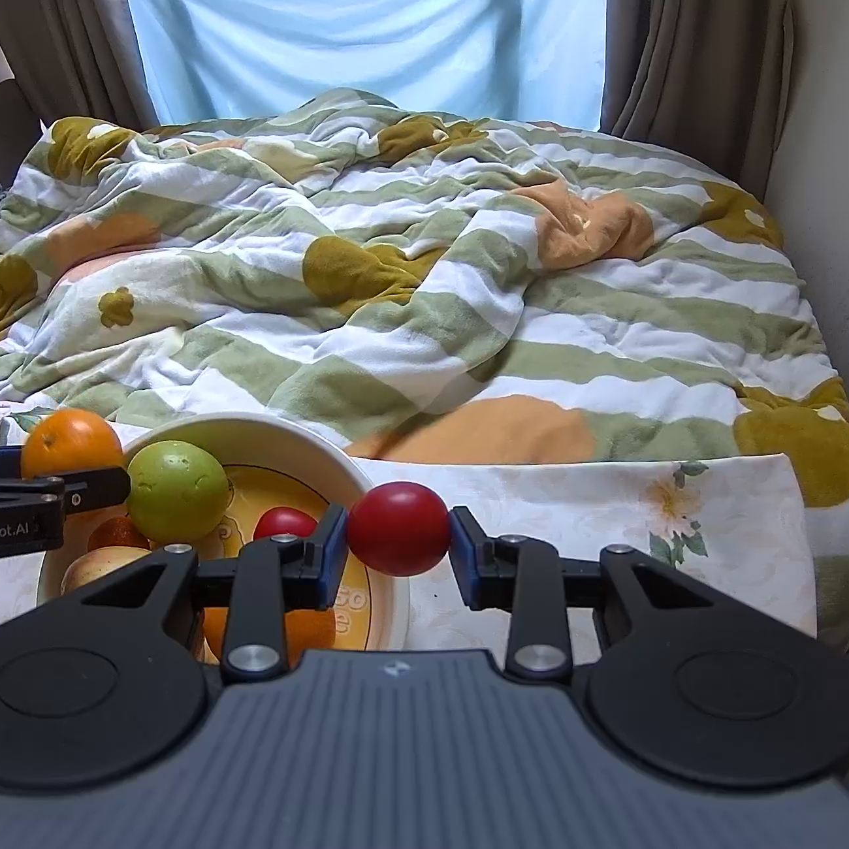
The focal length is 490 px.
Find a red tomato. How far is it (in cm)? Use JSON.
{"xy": [398, 529], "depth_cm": 12.6}
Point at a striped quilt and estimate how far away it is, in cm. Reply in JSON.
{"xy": [388, 275], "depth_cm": 58.3}
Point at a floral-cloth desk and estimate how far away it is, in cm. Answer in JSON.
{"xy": [617, 523], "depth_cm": 23.5}
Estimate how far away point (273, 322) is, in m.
0.614
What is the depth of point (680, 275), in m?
0.595
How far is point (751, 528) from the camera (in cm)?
21.0
